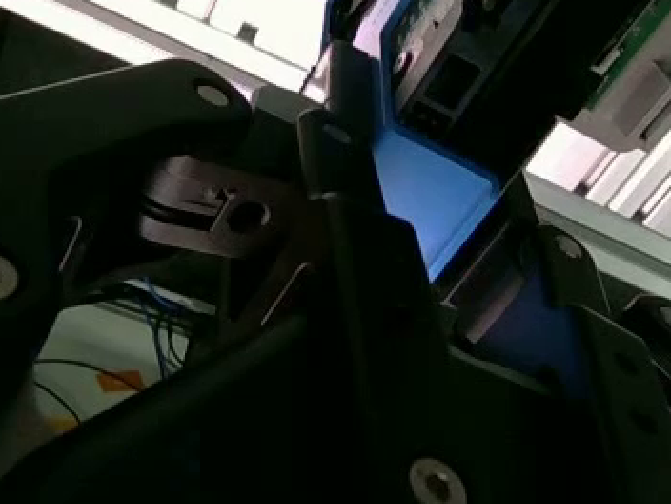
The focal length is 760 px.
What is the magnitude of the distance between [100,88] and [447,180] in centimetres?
6.0

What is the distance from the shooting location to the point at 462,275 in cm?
13.8

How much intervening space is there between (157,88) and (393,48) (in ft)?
0.195

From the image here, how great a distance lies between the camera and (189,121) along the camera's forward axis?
0.101 meters

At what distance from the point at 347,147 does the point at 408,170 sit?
0.018 metres

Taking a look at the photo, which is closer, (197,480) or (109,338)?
(197,480)

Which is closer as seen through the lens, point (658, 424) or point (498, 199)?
point (658, 424)

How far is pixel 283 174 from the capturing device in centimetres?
11.1

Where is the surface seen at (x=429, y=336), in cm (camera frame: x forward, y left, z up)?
(8.4, -1.0, -0.9)

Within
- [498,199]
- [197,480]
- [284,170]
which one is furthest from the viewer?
[498,199]

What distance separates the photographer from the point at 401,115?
0.129 metres

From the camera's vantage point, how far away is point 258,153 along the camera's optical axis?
0.112 m

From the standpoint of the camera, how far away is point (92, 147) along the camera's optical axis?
8.9cm

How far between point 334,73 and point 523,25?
0.037m

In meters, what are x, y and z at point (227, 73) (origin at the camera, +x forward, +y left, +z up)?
(0.375, 0.054, 0.090)

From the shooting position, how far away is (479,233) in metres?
0.137

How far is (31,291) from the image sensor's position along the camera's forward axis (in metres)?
0.071

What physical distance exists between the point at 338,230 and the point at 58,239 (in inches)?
1.25

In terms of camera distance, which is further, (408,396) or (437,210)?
(437,210)

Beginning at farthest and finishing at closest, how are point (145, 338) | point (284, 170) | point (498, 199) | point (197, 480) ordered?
point (145, 338)
point (498, 199)
point (284, 170)
point (197, 480)

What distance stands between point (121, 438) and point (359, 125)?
0.073 meters

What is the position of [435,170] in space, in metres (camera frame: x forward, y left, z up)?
(0.129, -0.017, 0.014)

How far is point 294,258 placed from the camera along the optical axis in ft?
0.326
